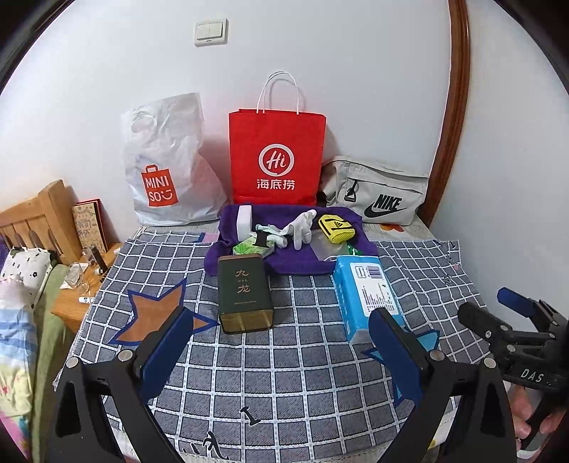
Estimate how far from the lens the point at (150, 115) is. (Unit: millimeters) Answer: Roughly 323 millimeters.
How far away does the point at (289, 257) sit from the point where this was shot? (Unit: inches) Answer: About 18.3 inches from the camera.
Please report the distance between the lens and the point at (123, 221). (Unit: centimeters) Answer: About 68.7 centimeters from the camera.
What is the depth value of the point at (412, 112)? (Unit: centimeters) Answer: 52.3 centimeters.
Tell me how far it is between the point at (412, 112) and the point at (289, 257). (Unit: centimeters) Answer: ~63.0 centimeters
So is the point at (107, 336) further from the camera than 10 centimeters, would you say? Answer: yep
